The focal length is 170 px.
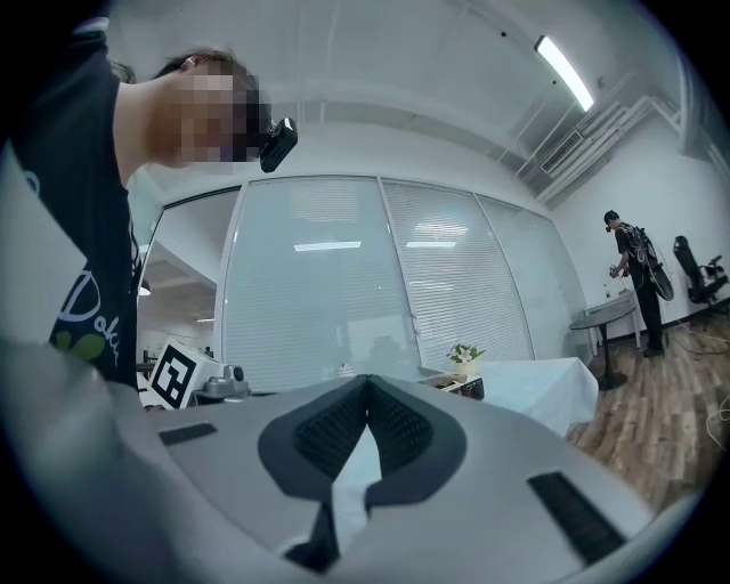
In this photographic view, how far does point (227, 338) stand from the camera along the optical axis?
776mm

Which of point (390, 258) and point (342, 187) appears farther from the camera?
point (342, 187)

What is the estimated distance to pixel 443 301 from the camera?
108.8cm

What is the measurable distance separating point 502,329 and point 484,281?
406 millimetres

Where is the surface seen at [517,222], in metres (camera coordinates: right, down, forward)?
(1.887, -0.865, 1.670)

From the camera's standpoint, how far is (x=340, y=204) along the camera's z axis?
1.184m

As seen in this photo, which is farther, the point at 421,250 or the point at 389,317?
the point at 421,250

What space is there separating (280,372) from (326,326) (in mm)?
345

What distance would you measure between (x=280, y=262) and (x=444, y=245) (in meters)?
1.176

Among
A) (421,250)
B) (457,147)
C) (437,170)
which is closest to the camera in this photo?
(421,250)

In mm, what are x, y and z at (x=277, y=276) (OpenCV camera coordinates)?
(-523, -88, 938)

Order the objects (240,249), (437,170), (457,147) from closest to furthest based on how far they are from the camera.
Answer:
(240,249), (437,170), (457,147)

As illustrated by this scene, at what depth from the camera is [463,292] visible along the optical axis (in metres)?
1.146

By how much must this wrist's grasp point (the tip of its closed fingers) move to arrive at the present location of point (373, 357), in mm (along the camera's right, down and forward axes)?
(42, 305, 793)

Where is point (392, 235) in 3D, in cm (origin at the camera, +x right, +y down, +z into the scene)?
(18.2, -39.7, 117.3)

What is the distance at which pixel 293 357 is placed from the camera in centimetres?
82.3

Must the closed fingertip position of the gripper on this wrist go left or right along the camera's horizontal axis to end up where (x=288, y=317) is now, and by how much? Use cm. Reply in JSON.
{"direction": "left", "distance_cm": 42.2}

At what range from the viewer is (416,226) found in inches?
49.69

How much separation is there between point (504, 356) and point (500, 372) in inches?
22.86

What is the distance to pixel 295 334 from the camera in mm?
860

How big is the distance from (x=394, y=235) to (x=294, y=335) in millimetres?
910

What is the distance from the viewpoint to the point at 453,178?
62.31 inches

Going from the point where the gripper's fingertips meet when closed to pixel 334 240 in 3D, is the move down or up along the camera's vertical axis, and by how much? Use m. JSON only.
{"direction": "up", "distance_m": 0.388}

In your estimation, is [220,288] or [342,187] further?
[342,187]

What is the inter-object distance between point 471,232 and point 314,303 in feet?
4.780

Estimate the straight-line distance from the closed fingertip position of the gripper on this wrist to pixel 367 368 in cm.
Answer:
84.9

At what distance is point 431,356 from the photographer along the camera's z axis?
954 mm
